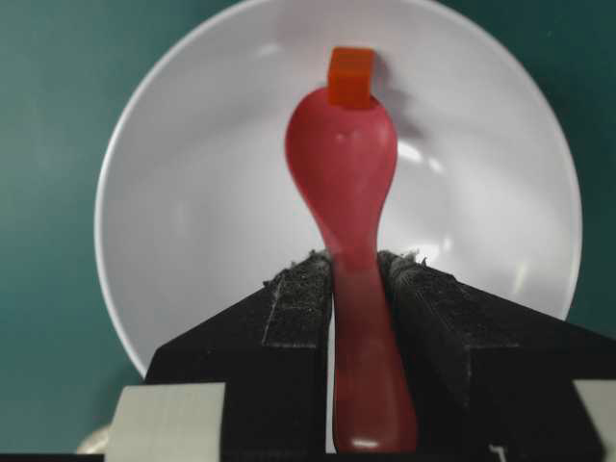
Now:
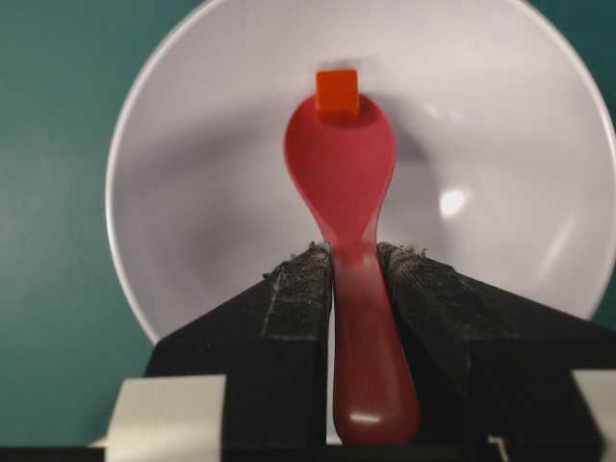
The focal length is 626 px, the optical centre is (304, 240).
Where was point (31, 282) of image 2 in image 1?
[37, 268]
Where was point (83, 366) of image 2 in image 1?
[90, 345]
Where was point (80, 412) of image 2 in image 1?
[90, 385]
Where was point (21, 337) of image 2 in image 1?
[32, 318]
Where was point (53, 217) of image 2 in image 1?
[52, 207]
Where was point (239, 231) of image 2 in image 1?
[226, 241]
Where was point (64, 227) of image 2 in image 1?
[63, 217]
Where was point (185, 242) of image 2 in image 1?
[174, 263]
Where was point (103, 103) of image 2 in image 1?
[92, 93]
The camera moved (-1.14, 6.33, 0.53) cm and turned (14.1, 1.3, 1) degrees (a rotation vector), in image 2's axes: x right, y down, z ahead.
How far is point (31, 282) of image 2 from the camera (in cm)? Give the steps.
Same point in image 1: (37, 268)
Lens distortion: small
Corrected for the turn = (37, 268) rotated by (-14.1, -1.3, -1) degrees = (10, 434)
Disparity in y = 434 - 282 = 152 px
Pixels from centre = 434 - 240 = 194 px
Depth = (focal length · move down - pixels from centre · move ahead) / disparity = (626 · 6.33 - 194 · 0.53) / 152 = (3962.58 - 102.82) / 152 = 3859.76 / 152 = 25.4 cm
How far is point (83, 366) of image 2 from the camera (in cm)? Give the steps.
Same point in image 1: (90, 345)
Lens distortion: small
Corrected for the turn = (90, 345) rotated by (-14.1, -1.3, -1) degrees = (60, 520)
Disparity in y = 520 - 366 = 154 px
Pixels from centre = 520 - 240 = 280 px
Depth = (focal length · move down - pixels from centre · move ahead) / disparity = (626 · 6.33 - 280 · 0.53) / 154 = (3962.58 - 148.4) / 154 = 3814.18 / 154 = 24.8 cm
